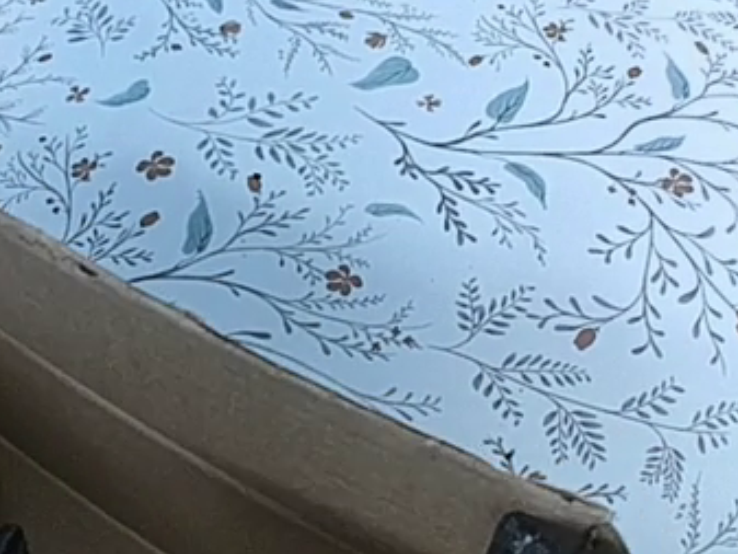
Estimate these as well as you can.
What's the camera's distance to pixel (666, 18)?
38.1 centimeters
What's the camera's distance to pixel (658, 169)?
33.4 centimeters
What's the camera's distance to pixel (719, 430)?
27.7 centimeters
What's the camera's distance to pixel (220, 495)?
15.9 centimeters
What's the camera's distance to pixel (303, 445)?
12.5 centimeters
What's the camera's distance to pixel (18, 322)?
15.3 centimeters
